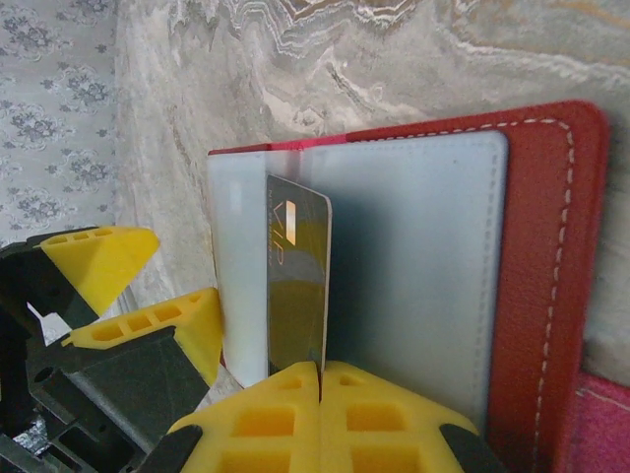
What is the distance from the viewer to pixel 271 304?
0.412 feet

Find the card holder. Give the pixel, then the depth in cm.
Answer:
(536, 246), 6.1 cm

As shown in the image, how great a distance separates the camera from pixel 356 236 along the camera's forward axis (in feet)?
0.306

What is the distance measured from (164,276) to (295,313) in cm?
23.7

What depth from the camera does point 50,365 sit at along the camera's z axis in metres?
0.131

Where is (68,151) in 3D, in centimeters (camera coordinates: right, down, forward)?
(-36.1, -12.5, 55.4)

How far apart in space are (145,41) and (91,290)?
22.6cm

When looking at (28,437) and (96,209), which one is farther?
(96,209)

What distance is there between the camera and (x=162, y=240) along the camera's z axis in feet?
1.004

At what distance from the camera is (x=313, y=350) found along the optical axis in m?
0.091

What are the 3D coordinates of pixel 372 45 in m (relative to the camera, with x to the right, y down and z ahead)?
(0.014, -0.048, 0.097)

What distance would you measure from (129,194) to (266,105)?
35.6cm

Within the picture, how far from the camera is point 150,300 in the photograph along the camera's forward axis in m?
0.367

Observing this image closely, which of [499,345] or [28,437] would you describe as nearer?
[499,345]

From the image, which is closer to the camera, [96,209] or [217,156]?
[217,156]

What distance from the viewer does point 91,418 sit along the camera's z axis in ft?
0.454

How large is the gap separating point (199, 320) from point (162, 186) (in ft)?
0.559

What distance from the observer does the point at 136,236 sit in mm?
246
